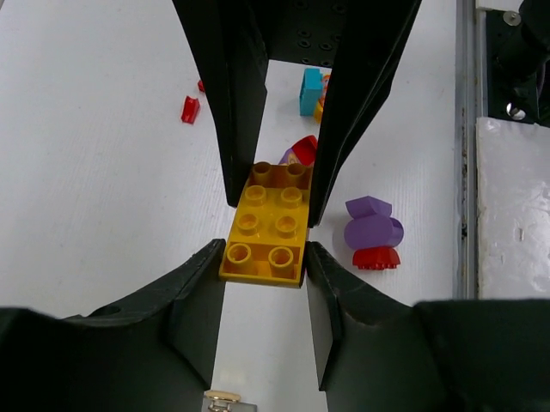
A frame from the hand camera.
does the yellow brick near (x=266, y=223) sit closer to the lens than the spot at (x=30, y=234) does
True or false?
true
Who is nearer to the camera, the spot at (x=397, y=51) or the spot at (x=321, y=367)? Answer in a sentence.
Checking the spot at (x=397, y=51) against the spot at (x=321, y=367), the one with less depth is the spot at (x=321, y=367).
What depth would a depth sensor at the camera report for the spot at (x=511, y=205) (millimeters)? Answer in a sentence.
The camera is separated from the spot at (x=511, y=205) by 458 mm.
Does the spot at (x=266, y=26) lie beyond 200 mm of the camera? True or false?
false
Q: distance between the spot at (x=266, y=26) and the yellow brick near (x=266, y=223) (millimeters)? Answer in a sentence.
The 3D distance between the spot at (x=266, y=26) and the yellow brick near (x=266, y=223) comes to 88 mm.
